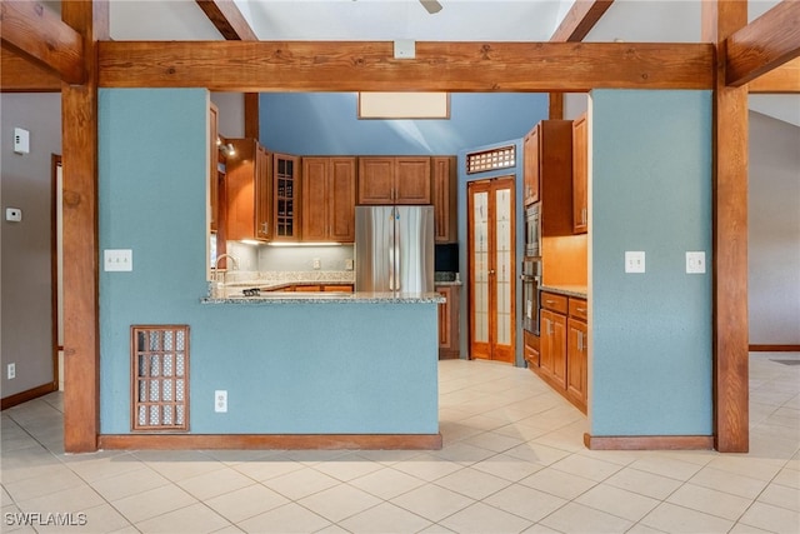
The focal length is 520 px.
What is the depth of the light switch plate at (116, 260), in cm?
301.4
